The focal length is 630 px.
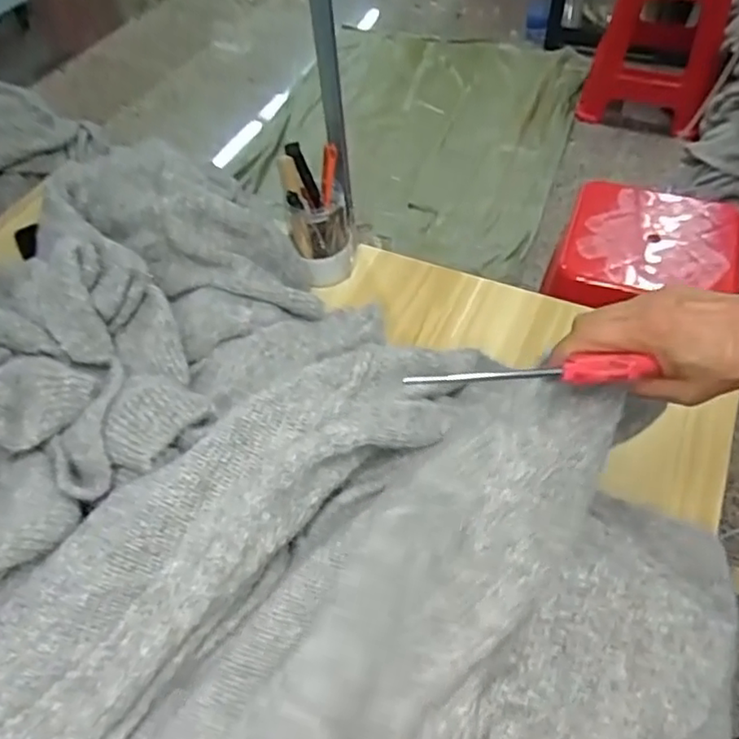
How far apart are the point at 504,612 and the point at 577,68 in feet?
7.690

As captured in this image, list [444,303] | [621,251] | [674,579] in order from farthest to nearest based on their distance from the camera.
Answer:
[621,251] → [444,303] → [674,579]

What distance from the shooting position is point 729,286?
3.577 feet

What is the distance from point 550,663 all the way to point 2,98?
1.579 m

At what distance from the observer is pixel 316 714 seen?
31.2 cm

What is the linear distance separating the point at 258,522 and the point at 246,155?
2.029 meters

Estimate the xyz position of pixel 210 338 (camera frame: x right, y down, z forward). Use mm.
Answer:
(-168, -33, 669)

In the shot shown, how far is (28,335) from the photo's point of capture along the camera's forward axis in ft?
1.999

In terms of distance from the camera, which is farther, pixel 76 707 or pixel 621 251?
pixel 621 251

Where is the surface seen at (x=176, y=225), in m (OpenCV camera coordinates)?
(-0.211, -0.157, 0.693)

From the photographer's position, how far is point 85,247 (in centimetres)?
63.2

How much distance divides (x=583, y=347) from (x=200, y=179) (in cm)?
48.9

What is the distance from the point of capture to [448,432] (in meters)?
0.591

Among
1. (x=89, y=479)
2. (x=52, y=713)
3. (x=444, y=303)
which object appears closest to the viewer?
(x=52, y=713)

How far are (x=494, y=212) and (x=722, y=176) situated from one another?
58.8 cm

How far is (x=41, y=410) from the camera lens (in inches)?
22.06

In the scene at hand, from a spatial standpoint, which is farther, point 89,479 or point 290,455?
point 89,479

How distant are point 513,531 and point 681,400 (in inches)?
5.67

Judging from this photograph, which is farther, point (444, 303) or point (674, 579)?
point (444, 303)

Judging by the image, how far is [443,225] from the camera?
188.2cm

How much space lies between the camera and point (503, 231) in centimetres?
173.1

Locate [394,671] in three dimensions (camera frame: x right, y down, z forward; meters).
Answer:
(0.014, 0.175, 0.367)

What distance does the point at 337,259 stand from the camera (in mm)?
776
